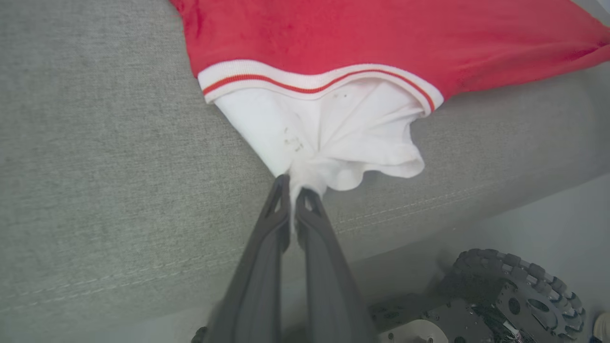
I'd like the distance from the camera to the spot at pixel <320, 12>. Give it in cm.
about 15.6cm
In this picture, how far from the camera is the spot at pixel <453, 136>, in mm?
about 193mm
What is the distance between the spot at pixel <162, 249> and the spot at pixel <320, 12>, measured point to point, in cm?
about 18.2cm
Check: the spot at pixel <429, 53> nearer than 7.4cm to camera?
no
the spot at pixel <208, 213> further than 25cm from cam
no
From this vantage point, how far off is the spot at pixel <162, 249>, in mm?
about 136mm
